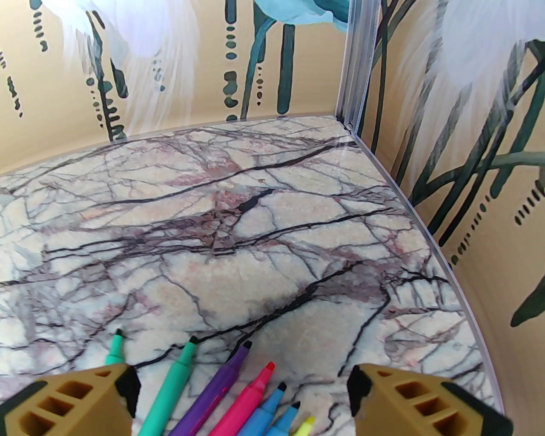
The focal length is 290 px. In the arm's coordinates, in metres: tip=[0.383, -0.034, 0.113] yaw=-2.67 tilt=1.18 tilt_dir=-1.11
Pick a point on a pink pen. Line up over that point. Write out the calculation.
Pink pen: pixel (250, 397)
Spot straight below the gripper: (248, 390)
Offset right in the picture ≈ 0.001 m
Offset up in the picture ≈ -0.005 m
Picture right, in the arm's axes = (cos(yaw), sin(yaw)) = (cos(-2.67), sin(-2.67)) = (-0.891, -0.454)
Picture up, in the arm's axes = (-sin(yaw), cos(yaw)) = (0.454, -0.891)
Move = offset right · picture right + offset up · picture up = 0.001 · (-0.891, -0.454) + (-0.005) · (0.454, -0.891) = (-0.003, 0.004) m
New position = tip + move = (0.383, -0.034) + (-0.003, 0.004) = (0.380, -0.030) m
Length of the move = √((-0.003)² + 0.004²) = 0.005 m
Lined up to begin with (within 0.02 m)? 0.005 < 0.02, so yes
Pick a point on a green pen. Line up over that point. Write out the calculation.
Green pen: pixel (176, 377)
Spot straight below the gripper: (248, 390)
Offset right in the picture ≈ -0.051 m
Offset up in the picture ≈ 0.008 m
Picture right, in the arm's axes = (cos(yaw), sin(yaw)) = (cos(-2.67), sin(-2.67)) = (-0.891, -0.454)
Picture up, in the arm's axes = (-sin(yaw), cos(yaw)) = (0.454, -0.891)
Move = offset right · picture right + offset up · picture up = -0.051 · (-0.891, -0.454) + 0.008 · (0.454, -0.891) = (0.049, 0.016) m
New position = tip + move = (0.383, -0.034) + (0.049, 0.016) = (0.432, -0.018) m
Length of the move = √(0.049² + 0.016²) = 0.052 m
Lined up to begin with (within 0.02 m)? 0.052 ≥ 0.02, so no
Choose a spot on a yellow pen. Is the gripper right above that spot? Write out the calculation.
Yellow pen: pixel (305, 427)
Spot straight below the gripper: (248, 390)
Offset right in the picture ≈ 0.039 m
Offset up in the picture ≈ -0.032 m
Picture right, in the arm's axes = (cos(yaw), sin(yaw)) = (cos(-2.67), sin(-2.67)) = (-0.891, -0.454)
Picture up, in the arm's axes = (-sin(yaw), cos(yaw)) = (0.454, -0.891)
Move = offset right · picture right + offset up · picture up = 0.039 · (-0.891, -0.454) + (-0.032) · (0.454, -0.891) = (-0.049, 0.011) m
New position = tip + move = (0.383, -0.034) + (-0.049, 0.011) = (0.334, -0.023) m
Length of the move = √((-0.049)² + 0.011²) = 0.050 m
Lined up (within 0.02 m)? 0.050 ≥ 0.02, so no
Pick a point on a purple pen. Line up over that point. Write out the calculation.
Purple pen: pixel (216, 389)
Spot straight below the gripper: (248, 390)
Offset right in the picture ≈ -0.022 m
Offset up in the picture ≈ 0.000 m
Picture right, in the arm's axes = (cos(yaw), sin(yaw)) = (cos(-2.67), sin(-2.67)) = (-0.891, -0.454)
Picture up, in the arm's axes = (-sin(yaw), cos(yaw)) = (0.454, -0.891)
Move = offset right · picture right + offset up · picture up = -0.022 · (-0.891, -0.454) + 0.000 · (0.454, -0.891) = (0.020, 0.010) m
New position = tip + move = (0.383, -0.034) + (0.020, 0.010) = (0.403, -0.024) m
Length of the move = √(0.020² + 0.010²) = 0.022 m
Lined up to begin with (within 0.02 m)? 0.022 ≥ 0.02, so no
